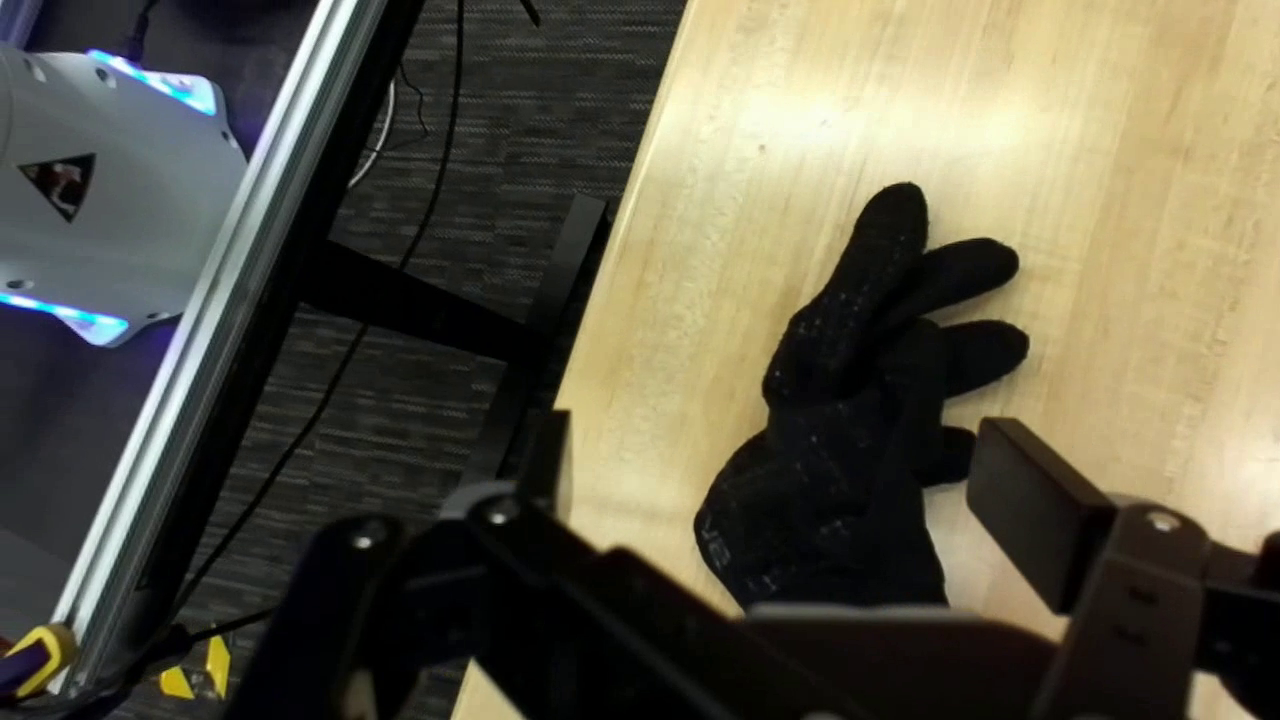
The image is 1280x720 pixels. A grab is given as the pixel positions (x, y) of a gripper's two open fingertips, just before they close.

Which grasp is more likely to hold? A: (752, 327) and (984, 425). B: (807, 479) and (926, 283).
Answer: A

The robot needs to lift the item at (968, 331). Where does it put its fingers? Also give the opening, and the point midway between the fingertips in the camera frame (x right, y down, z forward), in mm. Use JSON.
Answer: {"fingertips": [[765, 328], [976, 438]], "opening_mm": 84, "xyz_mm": [82, 8, 268]}

